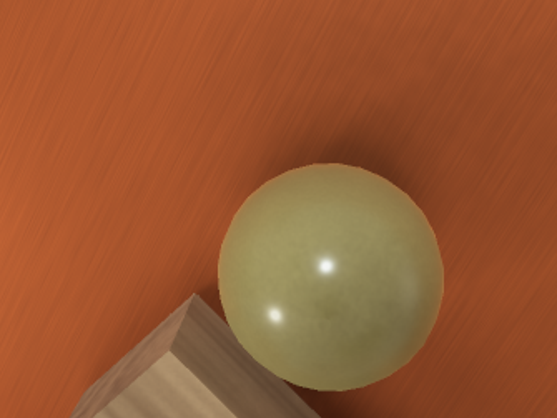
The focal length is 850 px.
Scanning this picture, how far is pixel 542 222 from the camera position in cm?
16.9

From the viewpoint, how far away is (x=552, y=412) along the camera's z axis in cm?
18.2

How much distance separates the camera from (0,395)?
0.194 metres

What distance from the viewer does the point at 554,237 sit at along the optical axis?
0.170 meters

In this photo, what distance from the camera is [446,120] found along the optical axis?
0.165 m
